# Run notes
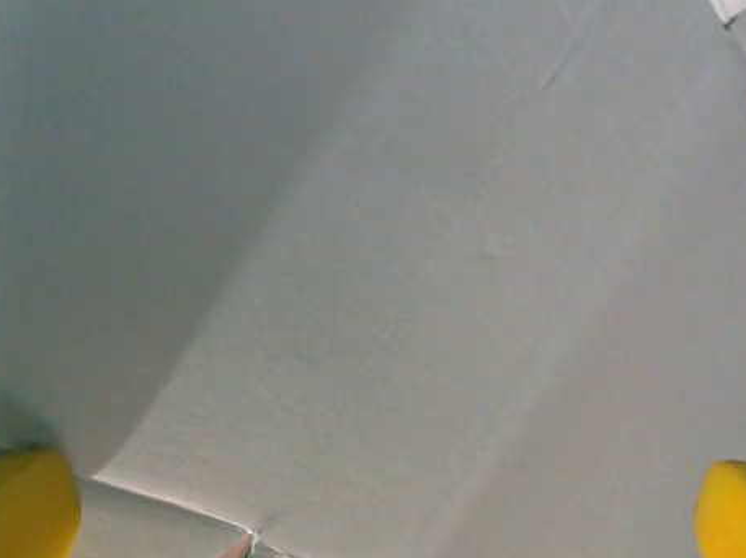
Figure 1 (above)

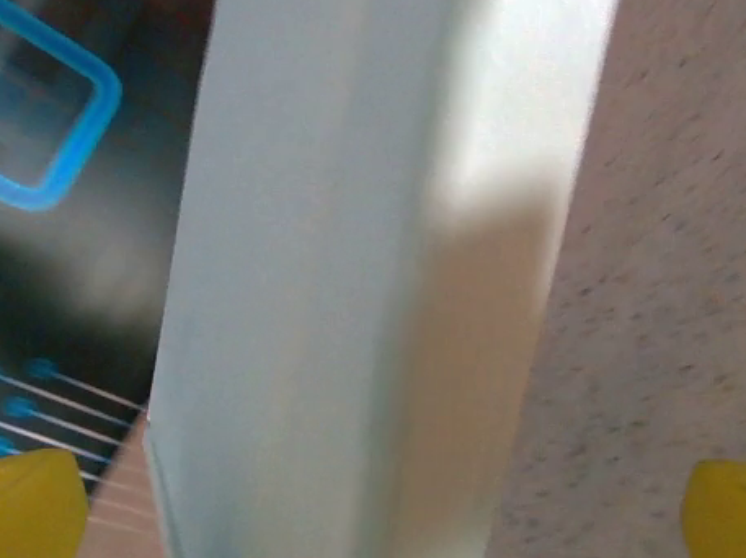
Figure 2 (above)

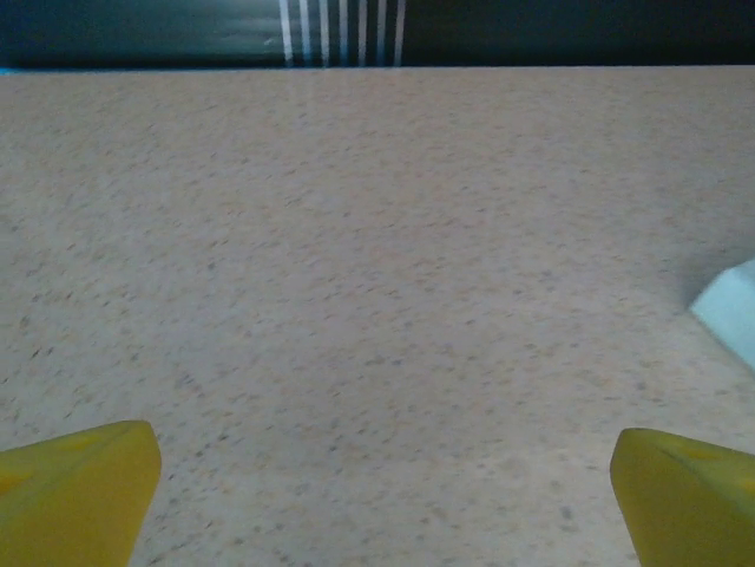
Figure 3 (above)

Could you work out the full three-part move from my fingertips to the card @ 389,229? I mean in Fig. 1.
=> Should be 1 millimetre right, 25 millimetres up and 38 millimetres forward.
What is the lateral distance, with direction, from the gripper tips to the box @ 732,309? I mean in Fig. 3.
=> Roughly 195 millimetres right for the box @ 732,309.
